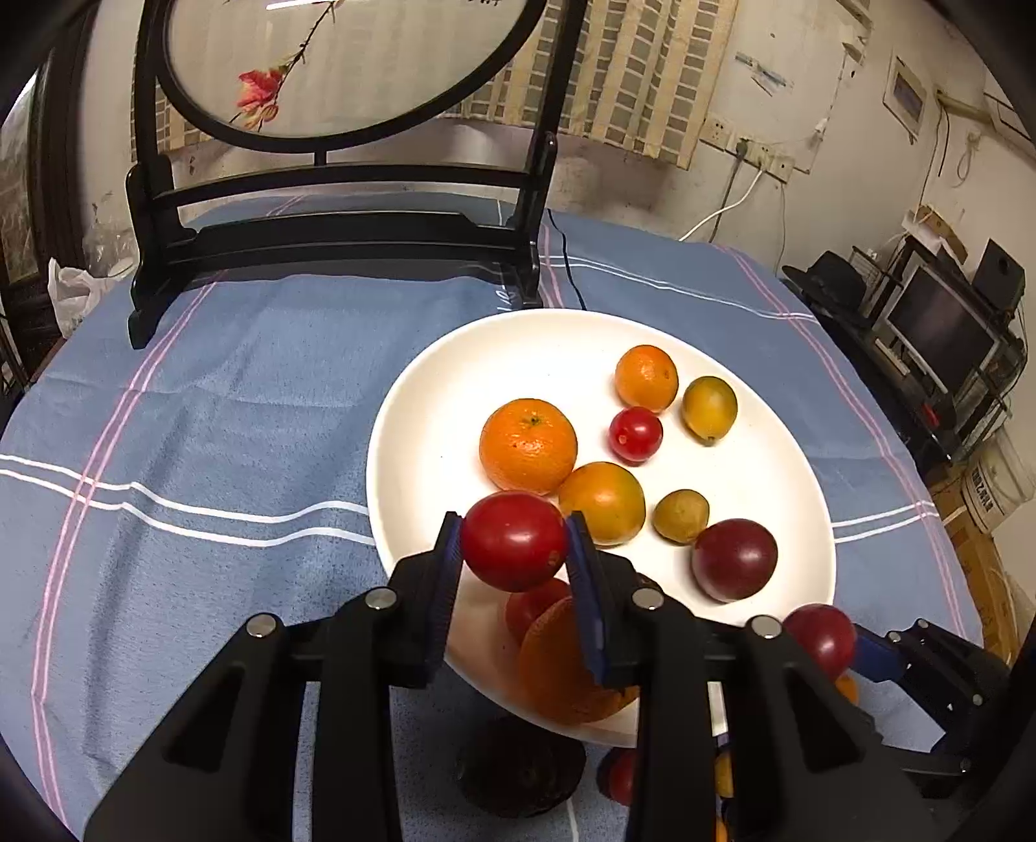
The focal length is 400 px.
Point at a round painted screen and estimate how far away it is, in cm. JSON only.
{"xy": [337, 214], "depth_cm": 26.3}
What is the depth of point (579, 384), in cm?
25.1
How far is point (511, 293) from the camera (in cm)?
32.4
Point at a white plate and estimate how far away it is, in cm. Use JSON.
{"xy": [415, 415], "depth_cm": 18.8}
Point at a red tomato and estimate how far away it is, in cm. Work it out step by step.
Location: (513, 541)
Edges: (462, 541), (566, 541)
Span in the image = 566 - 462 = 104 px
True span ≈ 2.9 cm
Distance from the camera = focal length × true span / span in the image = 400 × 2.9 / 104 = 11.2 cm
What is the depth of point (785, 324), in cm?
41.6
